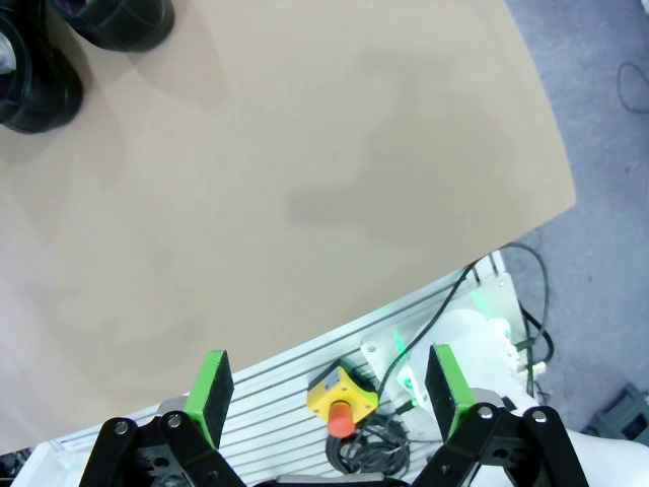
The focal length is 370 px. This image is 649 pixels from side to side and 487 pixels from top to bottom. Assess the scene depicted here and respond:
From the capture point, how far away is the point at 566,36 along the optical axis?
3.313 ft

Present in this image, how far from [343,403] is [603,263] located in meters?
1.500

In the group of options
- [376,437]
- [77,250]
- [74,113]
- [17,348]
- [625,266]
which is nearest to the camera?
[74,113]

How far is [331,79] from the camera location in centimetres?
28.6

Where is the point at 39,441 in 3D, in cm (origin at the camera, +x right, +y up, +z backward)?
(-50.1, -33.7, -44.2)

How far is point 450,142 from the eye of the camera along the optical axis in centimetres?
30.5

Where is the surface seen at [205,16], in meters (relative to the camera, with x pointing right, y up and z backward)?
(-0.102, 0.201, -0.262)

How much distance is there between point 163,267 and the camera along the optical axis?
339 millimetres

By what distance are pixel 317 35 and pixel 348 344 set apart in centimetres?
41.0

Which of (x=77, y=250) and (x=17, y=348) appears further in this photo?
(x=17, y=348)

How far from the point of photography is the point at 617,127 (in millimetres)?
1119

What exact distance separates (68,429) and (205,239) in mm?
416

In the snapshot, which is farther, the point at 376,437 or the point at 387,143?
the point at 376,437

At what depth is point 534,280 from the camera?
4.380ft

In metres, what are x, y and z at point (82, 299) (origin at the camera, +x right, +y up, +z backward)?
(-0.269, -0.055, -0.350)

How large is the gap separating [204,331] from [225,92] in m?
0.234

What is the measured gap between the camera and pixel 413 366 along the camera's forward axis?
1.615 feet

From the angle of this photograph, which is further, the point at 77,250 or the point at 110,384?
the point at 110,384

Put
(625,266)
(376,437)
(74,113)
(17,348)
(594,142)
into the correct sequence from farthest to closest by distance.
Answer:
(625,266)
(594,142)
(376,437)
(17,348)
(74,113)

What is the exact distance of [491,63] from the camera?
0.919 feet

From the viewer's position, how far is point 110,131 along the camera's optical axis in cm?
29.2

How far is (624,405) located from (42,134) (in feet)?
8.674

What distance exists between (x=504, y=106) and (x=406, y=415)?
0.487 meters
